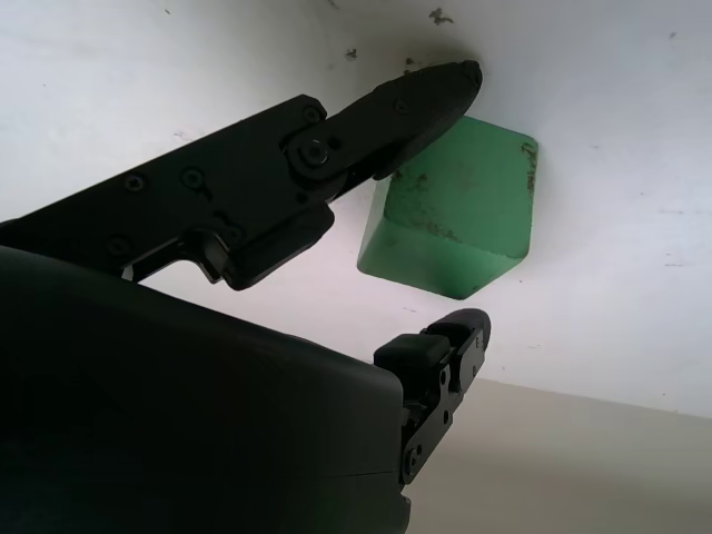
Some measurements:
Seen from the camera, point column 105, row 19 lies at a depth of one hundred forty-six millimetres.
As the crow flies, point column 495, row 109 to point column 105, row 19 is one hundred thirty-four millimetres.
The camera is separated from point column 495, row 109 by one hundred forty-one millimetres.
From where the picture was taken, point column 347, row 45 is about one hundred thirty-one millimetres away.
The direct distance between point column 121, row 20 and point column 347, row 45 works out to seventy-nine millimetres.
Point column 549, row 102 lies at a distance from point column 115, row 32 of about one hundred forty-eight millimetres.
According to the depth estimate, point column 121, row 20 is one hundred forty-five millimetres from the camera.
